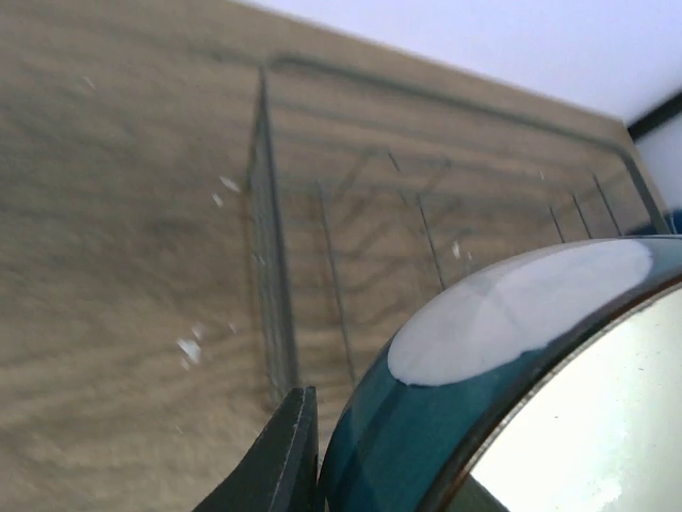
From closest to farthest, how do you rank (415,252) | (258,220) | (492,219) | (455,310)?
(455,310)
(258,220)
(415,252)
(492,219)

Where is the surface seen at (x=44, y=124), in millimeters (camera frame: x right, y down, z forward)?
(-218, -98, 299)

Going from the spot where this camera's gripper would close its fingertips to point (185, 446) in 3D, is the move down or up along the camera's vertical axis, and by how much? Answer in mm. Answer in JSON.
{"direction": "down", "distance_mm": 81}

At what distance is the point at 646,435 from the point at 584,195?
0.571 metres

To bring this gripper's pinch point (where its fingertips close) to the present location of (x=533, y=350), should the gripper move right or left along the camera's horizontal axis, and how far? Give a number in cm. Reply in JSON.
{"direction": "right", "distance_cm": 2.6}

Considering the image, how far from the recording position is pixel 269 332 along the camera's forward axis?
31.0 cm

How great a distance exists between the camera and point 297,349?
1.028 feet

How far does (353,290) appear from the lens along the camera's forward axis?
35.8 centimetres

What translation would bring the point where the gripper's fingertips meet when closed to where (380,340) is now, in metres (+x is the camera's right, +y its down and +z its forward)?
(0.029, 0.033, 0.255)

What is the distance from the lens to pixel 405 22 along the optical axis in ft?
1.651

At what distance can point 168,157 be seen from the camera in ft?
1.089

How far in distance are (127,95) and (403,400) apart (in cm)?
36.4

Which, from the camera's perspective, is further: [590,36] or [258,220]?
[590,36]

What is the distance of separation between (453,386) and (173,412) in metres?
0.246

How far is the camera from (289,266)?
339mm

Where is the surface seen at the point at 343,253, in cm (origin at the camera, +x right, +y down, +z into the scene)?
(-0.2, -0.6, 36.9)

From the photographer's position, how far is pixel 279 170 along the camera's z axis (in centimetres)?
37.5

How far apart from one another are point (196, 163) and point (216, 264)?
0.295 ft

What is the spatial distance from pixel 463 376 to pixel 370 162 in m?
0.384

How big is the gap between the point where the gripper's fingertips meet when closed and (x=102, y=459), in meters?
0.214

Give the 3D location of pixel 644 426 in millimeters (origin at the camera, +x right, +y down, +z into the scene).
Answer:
(78, 44, 108)

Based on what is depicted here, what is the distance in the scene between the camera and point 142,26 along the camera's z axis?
1.225 ft

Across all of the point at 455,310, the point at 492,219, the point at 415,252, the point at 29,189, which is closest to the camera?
the point at 455,310

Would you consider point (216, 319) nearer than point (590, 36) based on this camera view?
Yes

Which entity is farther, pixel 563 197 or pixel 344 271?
pixel 563 197

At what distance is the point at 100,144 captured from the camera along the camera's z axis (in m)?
0.311

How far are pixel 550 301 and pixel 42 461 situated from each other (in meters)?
0.274
